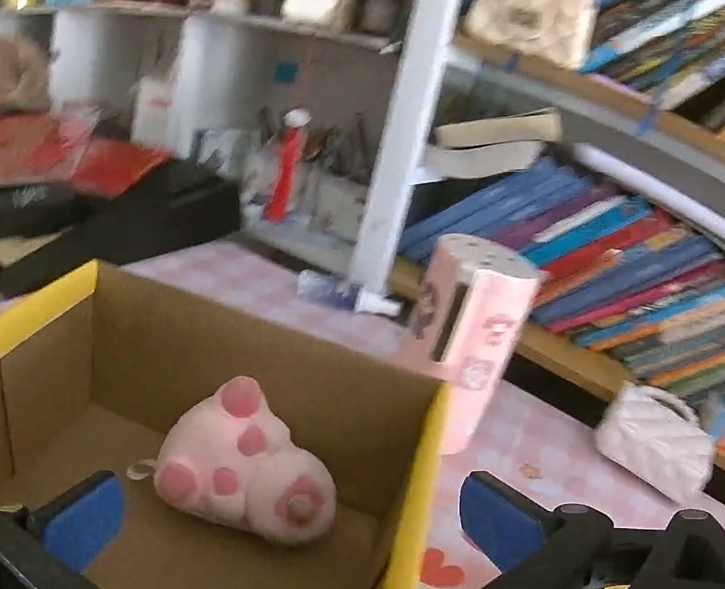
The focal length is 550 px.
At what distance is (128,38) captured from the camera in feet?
3.456

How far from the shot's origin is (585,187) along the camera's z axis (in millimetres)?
589

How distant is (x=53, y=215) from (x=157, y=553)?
45.5cm

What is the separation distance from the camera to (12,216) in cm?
53.6

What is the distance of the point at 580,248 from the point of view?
1.973 feet

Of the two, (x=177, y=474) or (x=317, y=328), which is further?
(x=317, y=328)

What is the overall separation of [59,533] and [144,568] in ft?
0.705

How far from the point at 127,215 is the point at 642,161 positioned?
632 millimetres

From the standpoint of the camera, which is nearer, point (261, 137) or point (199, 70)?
point (199, 70)

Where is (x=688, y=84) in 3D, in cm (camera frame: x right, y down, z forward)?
(36.4, -23.5, 49.2)

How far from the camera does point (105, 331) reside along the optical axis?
34.2cm

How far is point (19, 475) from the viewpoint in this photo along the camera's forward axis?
11.26 inches

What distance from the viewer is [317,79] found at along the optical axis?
3.086 feet

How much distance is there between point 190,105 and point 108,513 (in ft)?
2.754

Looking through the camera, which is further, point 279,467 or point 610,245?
point 610,245

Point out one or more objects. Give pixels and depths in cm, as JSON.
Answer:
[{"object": "pink plush toy", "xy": [250, 468], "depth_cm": 28.2}, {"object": "pink cylindrical holder", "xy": [477, 328], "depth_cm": 38.5}]

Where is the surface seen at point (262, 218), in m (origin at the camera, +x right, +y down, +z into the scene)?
(-0.146, -0.112, 0.790)

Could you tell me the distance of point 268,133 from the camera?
2.956 ft
